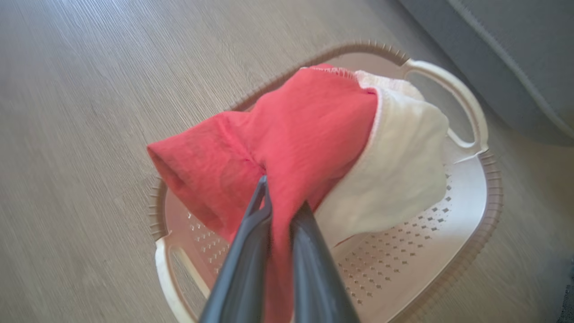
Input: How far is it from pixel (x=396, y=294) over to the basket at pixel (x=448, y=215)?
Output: Pixel (x=396, y=294) and the basket at pixel (x=448, y=215) are 4.0 in apart.
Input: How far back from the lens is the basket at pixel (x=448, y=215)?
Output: The basket at pixel (x=448, y=215) appears at a camera distance of 9.4 in.
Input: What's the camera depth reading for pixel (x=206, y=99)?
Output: Pixel (x=206, y=99) sits 15.3 in from the camera.
